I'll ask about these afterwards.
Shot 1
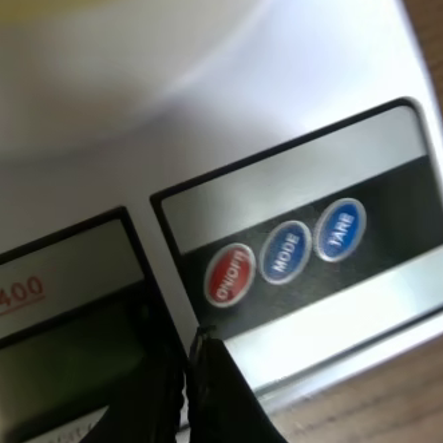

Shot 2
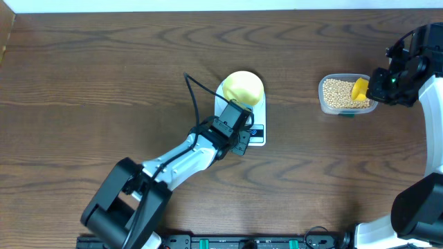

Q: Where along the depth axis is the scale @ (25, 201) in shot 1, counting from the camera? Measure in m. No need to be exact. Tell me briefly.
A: Depth: 0.09 m.
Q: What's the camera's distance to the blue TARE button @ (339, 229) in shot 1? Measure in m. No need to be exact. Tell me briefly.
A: Maybe 0.10 m.
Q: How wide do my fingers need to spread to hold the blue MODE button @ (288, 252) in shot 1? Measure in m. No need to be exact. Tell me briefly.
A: My estimate is 0.01 m.
